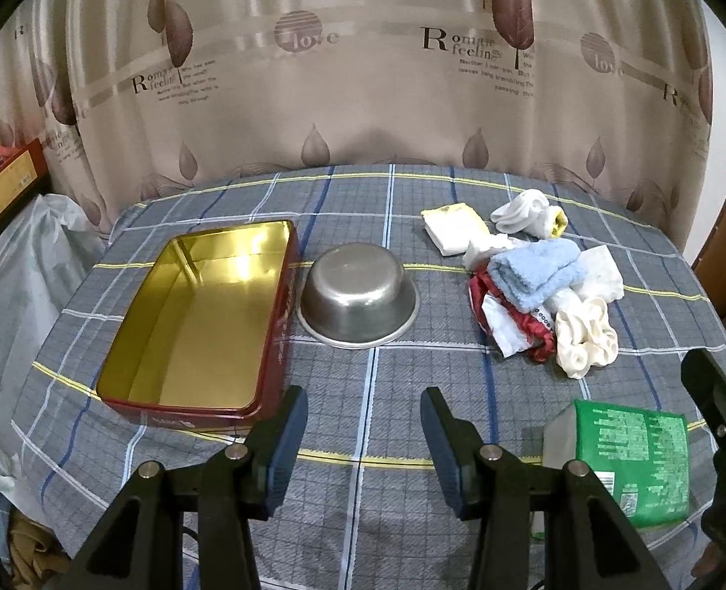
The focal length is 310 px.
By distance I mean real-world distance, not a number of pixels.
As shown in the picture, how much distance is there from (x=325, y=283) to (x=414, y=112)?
360 mm

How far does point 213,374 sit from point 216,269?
15.6 centimetres

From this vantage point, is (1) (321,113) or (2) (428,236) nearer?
(2) (428,236)

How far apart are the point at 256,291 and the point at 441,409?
11.09 inches

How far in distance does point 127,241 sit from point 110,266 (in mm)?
72

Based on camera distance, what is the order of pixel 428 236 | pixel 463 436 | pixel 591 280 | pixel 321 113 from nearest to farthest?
pixel 463 436 < pixel 591 280 < pixel 428 236 < pixel 321 113

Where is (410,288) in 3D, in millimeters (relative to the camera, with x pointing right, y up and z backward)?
(48, 6, -307)

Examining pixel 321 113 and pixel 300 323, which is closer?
pixel 300 323

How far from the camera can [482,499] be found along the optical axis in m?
0.060

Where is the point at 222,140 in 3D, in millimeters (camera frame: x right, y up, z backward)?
(-268, 299, -487)

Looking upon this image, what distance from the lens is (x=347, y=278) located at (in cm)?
28.2

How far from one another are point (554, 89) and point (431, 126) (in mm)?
245

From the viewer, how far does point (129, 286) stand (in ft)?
1.171

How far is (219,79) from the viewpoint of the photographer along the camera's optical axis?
38.1cm

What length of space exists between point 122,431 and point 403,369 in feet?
0.937

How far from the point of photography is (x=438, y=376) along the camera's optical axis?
0.820 ft

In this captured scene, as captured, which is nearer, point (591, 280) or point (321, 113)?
point (591, 280)

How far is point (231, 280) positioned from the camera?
1.134 feet

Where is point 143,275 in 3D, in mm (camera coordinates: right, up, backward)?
(-329, 33, -372)

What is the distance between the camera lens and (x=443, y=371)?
0.253 m

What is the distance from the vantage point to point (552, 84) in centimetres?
35.3

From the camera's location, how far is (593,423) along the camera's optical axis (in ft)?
0.480

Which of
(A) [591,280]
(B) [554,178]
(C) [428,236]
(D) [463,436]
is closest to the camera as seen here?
(D) [463,436]
